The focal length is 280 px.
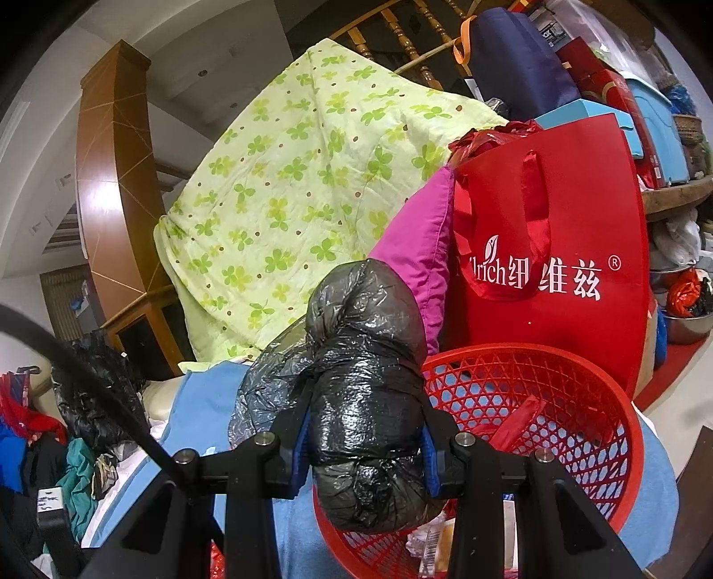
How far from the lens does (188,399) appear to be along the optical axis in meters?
0.697

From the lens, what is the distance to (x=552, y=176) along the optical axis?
19.5cm

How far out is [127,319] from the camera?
913mm

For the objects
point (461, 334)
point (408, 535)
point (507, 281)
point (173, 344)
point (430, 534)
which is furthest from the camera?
point (173, 344)

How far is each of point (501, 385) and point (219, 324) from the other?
1.142 metres

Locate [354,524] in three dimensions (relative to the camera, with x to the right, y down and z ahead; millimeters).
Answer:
(-2, 72, 73)

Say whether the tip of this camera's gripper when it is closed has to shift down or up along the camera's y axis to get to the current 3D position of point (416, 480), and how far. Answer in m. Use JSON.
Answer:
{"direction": "down", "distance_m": 0.022}

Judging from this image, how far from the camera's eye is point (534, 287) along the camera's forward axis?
25.5 centimetres

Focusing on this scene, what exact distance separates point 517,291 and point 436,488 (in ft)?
0.915

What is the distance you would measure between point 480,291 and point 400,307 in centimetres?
26.4

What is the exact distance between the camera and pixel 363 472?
7.9 centimetres

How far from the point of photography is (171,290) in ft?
3.477

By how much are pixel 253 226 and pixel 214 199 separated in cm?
25.9

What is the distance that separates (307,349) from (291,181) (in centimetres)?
107.4

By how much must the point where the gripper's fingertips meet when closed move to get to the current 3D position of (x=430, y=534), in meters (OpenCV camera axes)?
(0.050, 0.125, 0.019)

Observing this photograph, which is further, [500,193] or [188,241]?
[188,241]

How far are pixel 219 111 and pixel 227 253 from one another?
9.191 ft

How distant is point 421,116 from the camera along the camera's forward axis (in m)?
0.532

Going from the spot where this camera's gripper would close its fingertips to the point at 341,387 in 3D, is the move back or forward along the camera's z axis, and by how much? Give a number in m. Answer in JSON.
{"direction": "back", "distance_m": 0.034}

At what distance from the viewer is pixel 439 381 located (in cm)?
27.0

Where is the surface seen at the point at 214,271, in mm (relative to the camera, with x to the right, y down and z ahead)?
(-627, -180, 1043)

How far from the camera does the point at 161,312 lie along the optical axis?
3.180 feet

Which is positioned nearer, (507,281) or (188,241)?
(507,281)

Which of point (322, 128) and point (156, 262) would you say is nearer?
point (322, 128)

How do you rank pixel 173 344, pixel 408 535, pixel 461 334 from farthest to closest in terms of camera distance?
pixel 173 344 → pixel 461 334 → pixel 408 535

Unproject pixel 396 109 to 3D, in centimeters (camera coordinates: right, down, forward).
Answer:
(9.9, -56.2, 59.6)

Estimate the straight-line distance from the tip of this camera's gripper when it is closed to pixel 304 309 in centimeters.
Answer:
90.5
